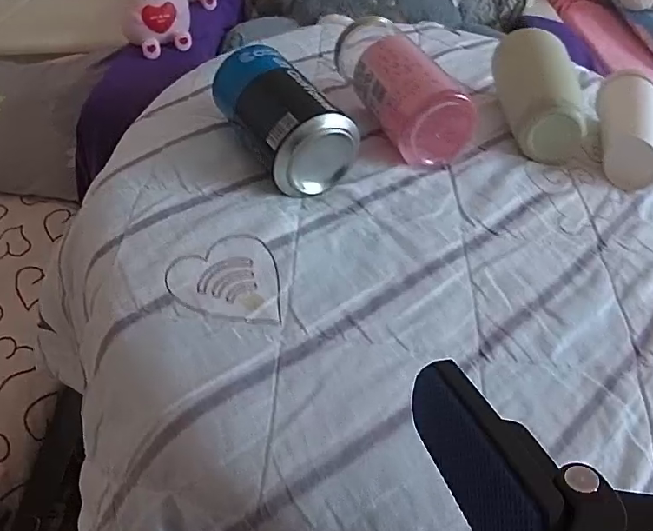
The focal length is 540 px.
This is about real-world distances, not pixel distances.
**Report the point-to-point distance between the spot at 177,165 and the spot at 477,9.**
98.3 cm

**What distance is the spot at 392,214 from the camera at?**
36.0 cm

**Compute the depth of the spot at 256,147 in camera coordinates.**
35.5 cm

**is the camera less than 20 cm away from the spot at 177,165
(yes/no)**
No

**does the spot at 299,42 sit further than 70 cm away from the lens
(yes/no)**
No

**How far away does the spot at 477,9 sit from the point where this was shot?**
108.5 cm

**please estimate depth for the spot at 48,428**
69.4 cm

